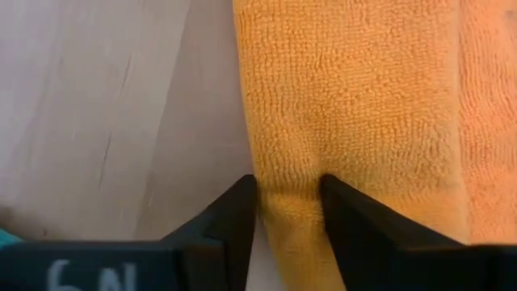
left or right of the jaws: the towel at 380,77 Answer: Pretty sure it's right.
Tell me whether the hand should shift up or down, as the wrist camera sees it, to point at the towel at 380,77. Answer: Go up.
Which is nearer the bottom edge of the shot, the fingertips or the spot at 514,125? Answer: The fingertips are closer to the bottom edge than the spot at 514,125.
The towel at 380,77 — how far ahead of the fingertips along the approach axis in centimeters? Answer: 1.3 cm forward.
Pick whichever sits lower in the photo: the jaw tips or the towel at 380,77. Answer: In the photo, the jaw tips appear lower than the towel at 380,77.
